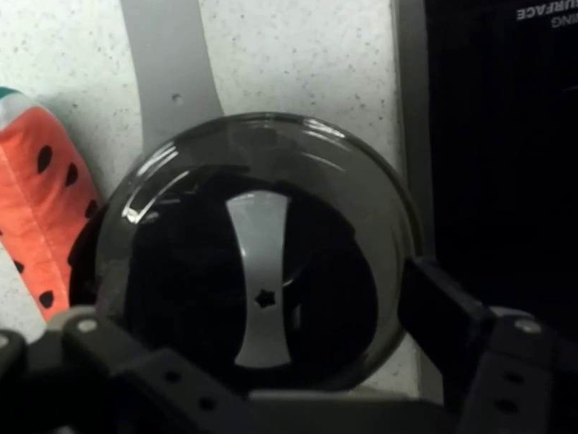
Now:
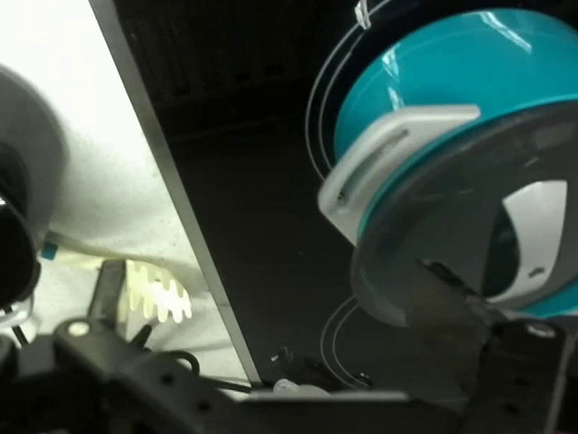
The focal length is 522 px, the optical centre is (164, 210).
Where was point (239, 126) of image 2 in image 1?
[530, 241]
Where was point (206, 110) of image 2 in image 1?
[496, 220]
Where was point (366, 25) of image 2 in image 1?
out of view
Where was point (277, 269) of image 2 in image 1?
hidden
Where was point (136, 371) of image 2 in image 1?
on the gripper
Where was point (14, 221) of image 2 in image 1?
hidden
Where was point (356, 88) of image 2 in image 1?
out of view
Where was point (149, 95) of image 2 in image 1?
[437, 198]
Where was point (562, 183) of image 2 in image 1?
out of view
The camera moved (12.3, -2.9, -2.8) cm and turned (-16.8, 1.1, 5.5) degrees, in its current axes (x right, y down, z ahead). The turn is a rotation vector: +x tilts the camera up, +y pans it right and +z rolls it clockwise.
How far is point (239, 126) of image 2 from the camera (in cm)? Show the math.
Same point in image 1: (530, 241)
Lens distortion: small
With the camera's turn undone = (530, 241) rotated by (16.8, -1.1, -5.5) degrees = (522, 50)
Parallax in x = 522 − 239 = 283 px
Pixels from centre = 522 − 164 = 358 px
Depth = (focal length × move right − pixels from centre × move ahead) / parallax = (522 × 12.3 − 358 × (-2.8)) / 283 = (6420.6 − (-1002.4)) / 283 = 7423 / 283 = 26.2 cm
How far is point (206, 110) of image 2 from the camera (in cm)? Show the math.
Same point in image 1: (496, 220)
Lens distortion: small
With the camera's turn undone = (496, 220) rotated by (16.8, -1.1, -5.5) degrees = (489, 31)
Parallax in x = 489 − 206 = 283 px
Pixels from centre = 489 − 164 = 325 px
Depth = (focal length × move right − pixels from centre × move ahead) / parallax = (522 × 12.3 − 325 × (-2.8)) / 283 = (6420.6 − (-910)) / 283 = 7330.6 / 283 = 25.9 cm
